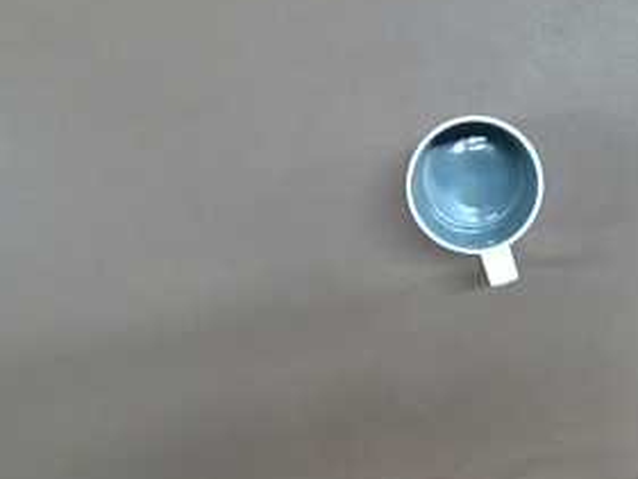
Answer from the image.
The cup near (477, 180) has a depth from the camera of 60.3 centimetres.
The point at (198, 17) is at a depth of 63.7 centimetres.
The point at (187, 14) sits 63.8 centimetres from the camera.
